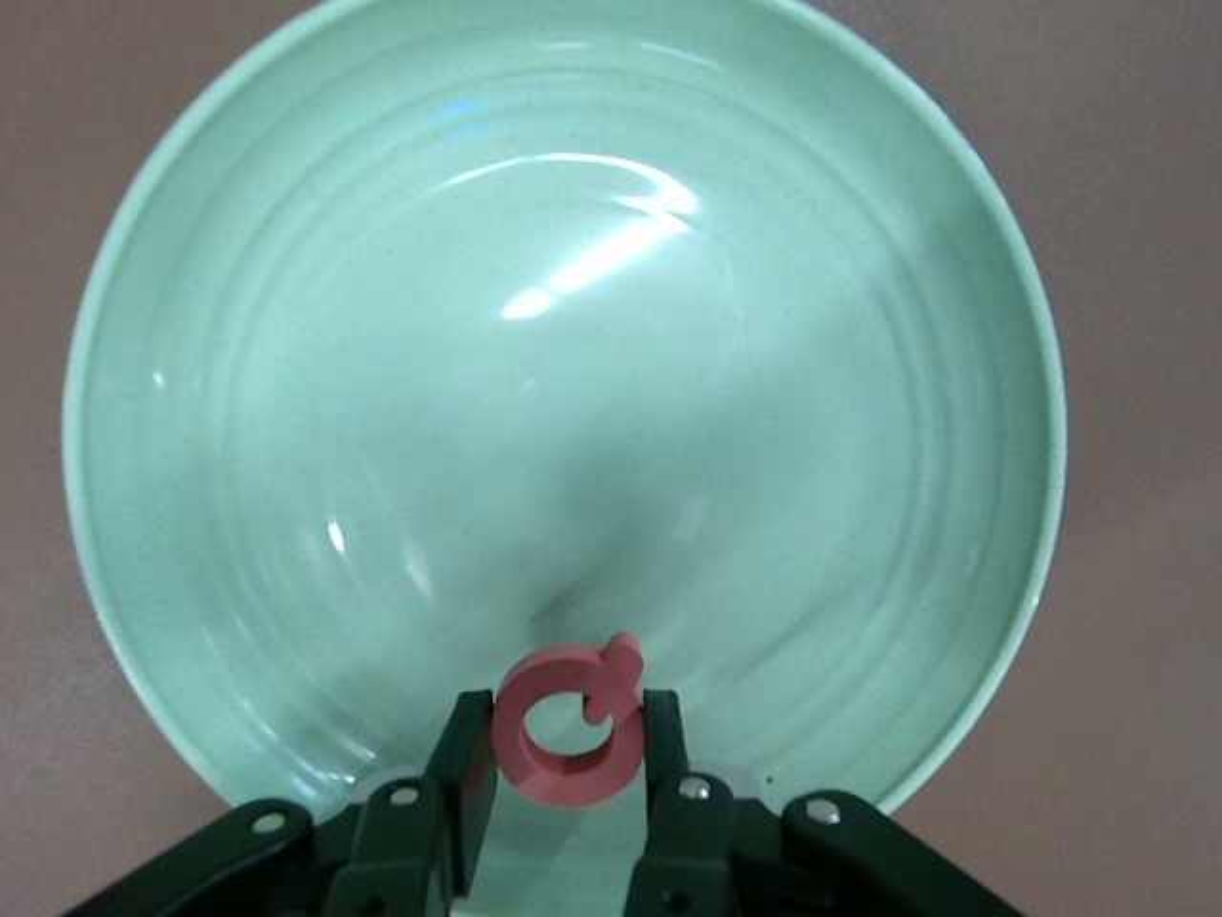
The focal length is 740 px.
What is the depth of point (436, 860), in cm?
9.8
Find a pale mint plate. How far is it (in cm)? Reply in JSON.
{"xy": [520, 325], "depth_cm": 16.3}
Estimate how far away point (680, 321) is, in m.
0.164
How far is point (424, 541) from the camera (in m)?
0.169
